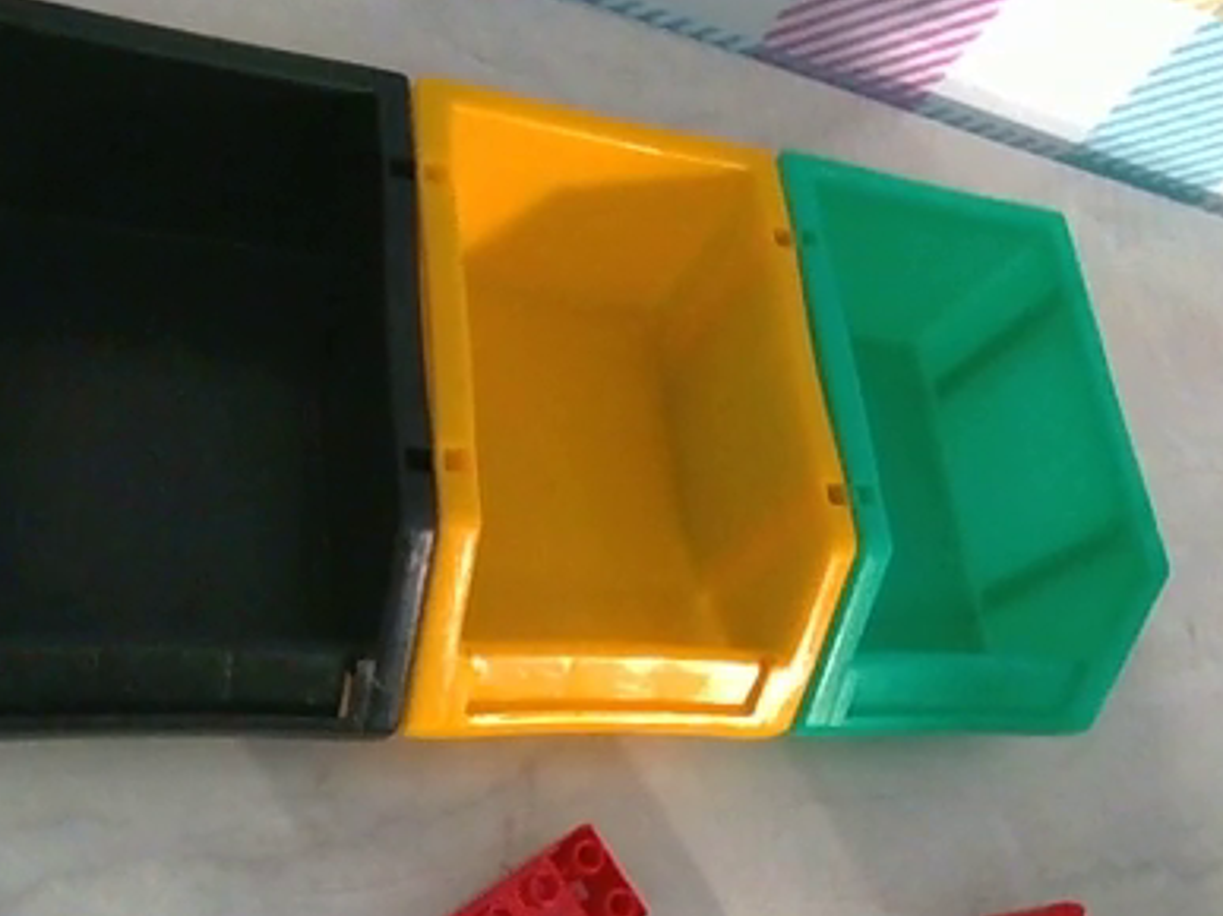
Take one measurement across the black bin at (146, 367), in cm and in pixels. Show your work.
Physical size: about 18.3 cm
Opposite edges: (158, 30), (158, 731)
Apparent size = 731 - 30 = 701 px
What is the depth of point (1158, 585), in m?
0.40
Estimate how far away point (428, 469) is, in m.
0.31
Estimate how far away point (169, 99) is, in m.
0.34
